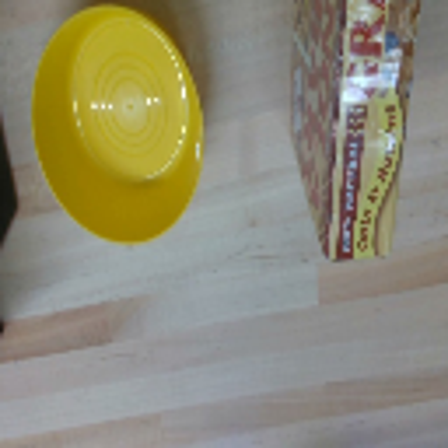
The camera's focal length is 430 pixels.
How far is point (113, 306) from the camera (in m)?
0.400
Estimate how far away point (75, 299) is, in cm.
39.8
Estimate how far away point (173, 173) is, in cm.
34.7
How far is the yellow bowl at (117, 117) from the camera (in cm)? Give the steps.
Real span: about 12.5 cm
Edges: (33, 126), (201, 126)
Apparent span = 201 - 33 = 168 px
Depth = focal length * real span / apparent span = 430 * 12.5 / 168 = 32.0 cm
